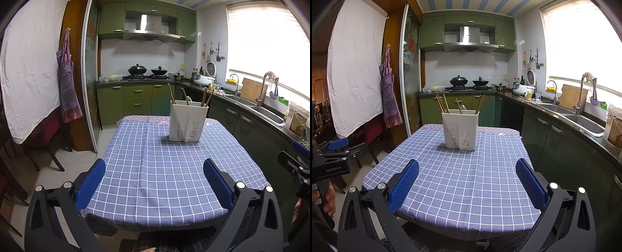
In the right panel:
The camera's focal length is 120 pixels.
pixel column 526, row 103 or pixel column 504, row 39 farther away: pixel column 504, row 39
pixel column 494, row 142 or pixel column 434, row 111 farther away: pixel column 434, row 111
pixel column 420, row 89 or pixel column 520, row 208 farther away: pixel column 420, row 89
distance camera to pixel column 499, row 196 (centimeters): 28.0
